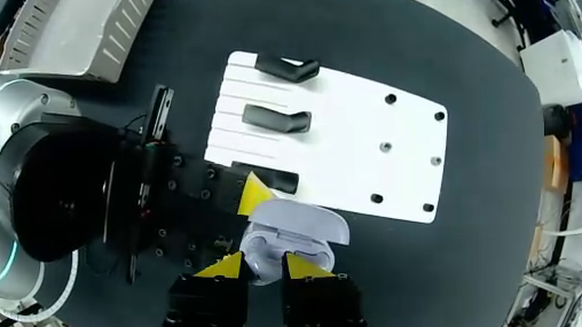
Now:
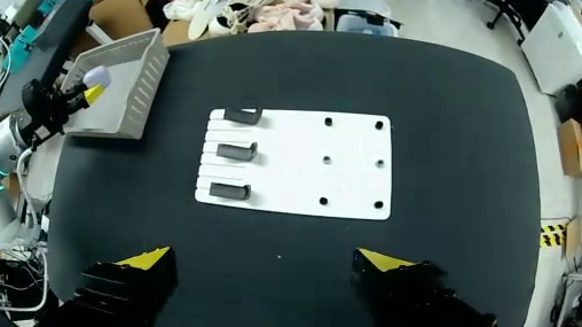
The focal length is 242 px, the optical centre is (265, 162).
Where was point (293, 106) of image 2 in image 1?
[347, 67]
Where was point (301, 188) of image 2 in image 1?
[355, 180]
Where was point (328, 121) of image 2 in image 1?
[390, 98]
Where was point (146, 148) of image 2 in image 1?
[125, 97]
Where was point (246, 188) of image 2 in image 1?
[295, 178]
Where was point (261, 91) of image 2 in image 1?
[305, 37]
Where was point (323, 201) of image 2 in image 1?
[377, 198]
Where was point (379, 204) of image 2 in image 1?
[430, 207]
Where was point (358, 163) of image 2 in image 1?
[416, 157]
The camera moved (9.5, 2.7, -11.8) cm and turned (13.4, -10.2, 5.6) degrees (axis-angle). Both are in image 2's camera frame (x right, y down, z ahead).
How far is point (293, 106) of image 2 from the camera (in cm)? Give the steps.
In image 1: (347, 67)
Lens distortion: too large to triangulate
Depth by eye ~ 39.0 cm
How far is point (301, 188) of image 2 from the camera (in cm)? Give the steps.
In image 1: (355, 180)
Lens distortion: small
With the camera's turn undone = (355, 180) rotated by (-13.4, 10.2, -5.6) degrees = (418, 231)
Disparity in x = 418 - 301 = 117 px
Pixels from centre = 418 - 265 = 153 px
Depth = (focal length * move right - pixels from centre * move ahead) / disparity = (242 * 9.5 - 153 * (-11.8)) / 117 = (2299 - (-1805.4)) / 117 = 4104.4 / 117 = 35.1 cm
